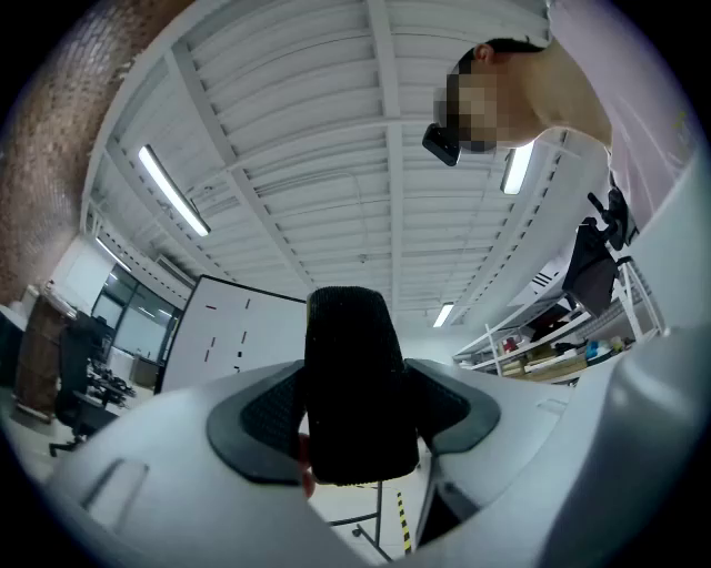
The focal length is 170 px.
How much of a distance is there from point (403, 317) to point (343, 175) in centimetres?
395.5

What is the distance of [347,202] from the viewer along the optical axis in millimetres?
1776

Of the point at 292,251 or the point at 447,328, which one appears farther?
the point at 447,328

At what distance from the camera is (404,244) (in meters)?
2.30

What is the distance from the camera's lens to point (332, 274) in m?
2.97

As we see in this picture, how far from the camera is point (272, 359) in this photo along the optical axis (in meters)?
0.80

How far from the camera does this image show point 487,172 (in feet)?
4.30

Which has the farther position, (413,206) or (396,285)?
(396,285)

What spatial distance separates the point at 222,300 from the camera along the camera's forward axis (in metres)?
0.83

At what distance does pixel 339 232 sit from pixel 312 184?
0.71 metres

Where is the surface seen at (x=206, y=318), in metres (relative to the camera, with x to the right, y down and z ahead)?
(-0.826, 0.206, 0.740)

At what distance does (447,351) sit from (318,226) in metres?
4.45

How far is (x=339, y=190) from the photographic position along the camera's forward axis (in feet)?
5.42

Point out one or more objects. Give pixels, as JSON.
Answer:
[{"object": "eraser", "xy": [352, 383]}]

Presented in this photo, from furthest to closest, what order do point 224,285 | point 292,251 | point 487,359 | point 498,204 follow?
point 487,359 → point 292,251 → point 498,204 → point 224,285

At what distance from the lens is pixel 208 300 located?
0.79 m

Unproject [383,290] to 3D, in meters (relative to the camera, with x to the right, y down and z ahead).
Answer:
(0.586, 0.166, 3.384)

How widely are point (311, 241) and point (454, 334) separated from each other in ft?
15.03
